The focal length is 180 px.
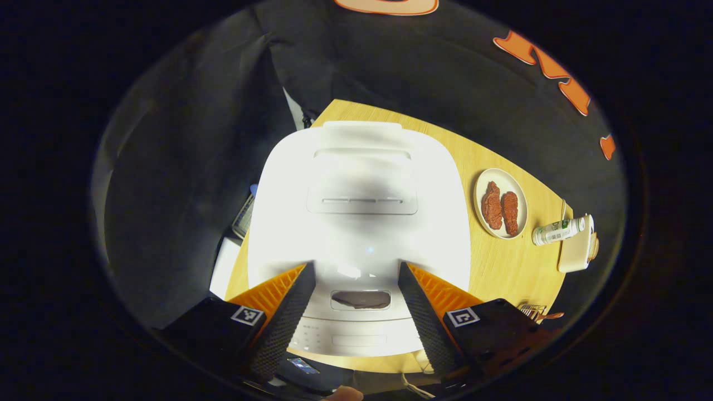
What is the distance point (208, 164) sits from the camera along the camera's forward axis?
0.467 metres

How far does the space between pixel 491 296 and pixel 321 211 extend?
454 millimetres

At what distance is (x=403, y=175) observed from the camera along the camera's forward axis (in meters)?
0.178

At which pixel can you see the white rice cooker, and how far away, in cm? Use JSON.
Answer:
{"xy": [362, 223], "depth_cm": 16.2}

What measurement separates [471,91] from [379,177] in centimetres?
45.6

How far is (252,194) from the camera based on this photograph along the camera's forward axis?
0.847 m

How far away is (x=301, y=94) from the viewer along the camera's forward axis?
0.666 m

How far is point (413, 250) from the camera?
0.153m

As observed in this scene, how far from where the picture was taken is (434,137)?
446mm

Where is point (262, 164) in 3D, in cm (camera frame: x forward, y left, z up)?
(82.2, 48.3, 22.8)

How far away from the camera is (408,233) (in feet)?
0.521

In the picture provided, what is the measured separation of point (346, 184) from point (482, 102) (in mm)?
497

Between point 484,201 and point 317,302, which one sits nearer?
point 317,302

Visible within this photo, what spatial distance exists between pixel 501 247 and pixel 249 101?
38.78 inches

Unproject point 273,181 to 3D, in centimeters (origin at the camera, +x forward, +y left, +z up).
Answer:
(17.6, 8.7, 2.6)

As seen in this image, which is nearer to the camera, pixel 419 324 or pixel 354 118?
pixel 419 324

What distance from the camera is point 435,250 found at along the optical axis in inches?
6.00

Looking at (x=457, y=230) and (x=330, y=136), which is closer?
(x=457, y=230)
